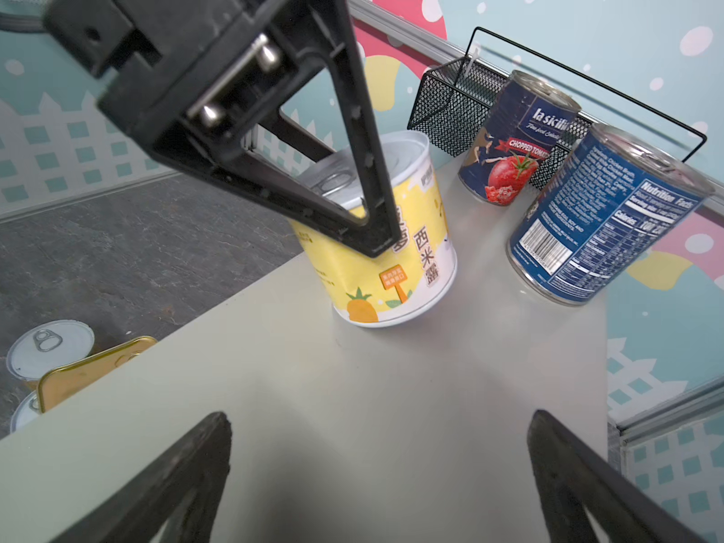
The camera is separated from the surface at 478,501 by 13.5 centimetres.
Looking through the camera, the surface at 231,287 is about 58.4 centimetres away.
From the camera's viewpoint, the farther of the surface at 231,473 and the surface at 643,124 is the surface at 643,124.
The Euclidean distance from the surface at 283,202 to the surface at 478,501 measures 14.4 centimetres.
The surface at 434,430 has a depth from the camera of 15.0 centimetres.
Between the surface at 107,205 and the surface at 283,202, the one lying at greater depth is the surface at 107,205.
